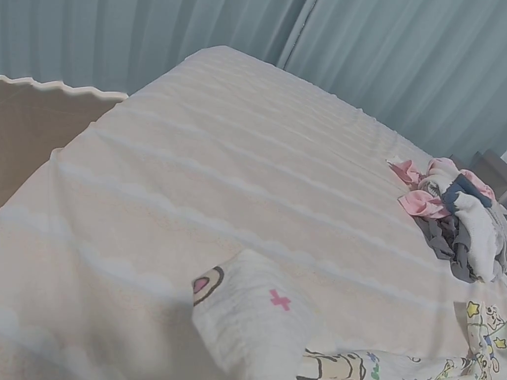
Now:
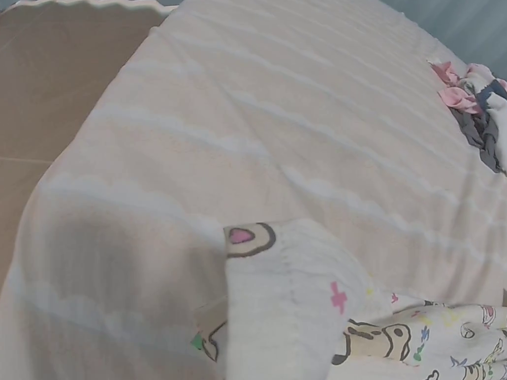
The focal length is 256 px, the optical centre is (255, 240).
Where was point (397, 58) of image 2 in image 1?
[352, 166]
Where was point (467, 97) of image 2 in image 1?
[432, 200]
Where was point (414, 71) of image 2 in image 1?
[371, 178]
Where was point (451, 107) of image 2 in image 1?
[415, 216]
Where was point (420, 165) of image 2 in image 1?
[374, 325]
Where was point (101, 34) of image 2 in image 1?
[65, 124]
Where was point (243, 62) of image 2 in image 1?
[135, 206]
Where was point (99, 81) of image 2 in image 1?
hidden
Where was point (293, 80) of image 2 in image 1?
[199, 228]
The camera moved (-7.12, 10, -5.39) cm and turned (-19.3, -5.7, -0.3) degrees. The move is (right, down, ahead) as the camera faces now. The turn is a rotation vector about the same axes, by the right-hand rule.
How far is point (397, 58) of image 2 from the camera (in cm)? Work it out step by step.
Same point in image 1: (352, 166)
Lens distortion: too large to triangulate
Depth ≈ 43.0 cm
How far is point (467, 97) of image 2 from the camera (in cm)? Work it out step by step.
Same point in image 1: (432, 200)
Lens distortion: too large to triangulate
Depth ≈ 42.4 cm
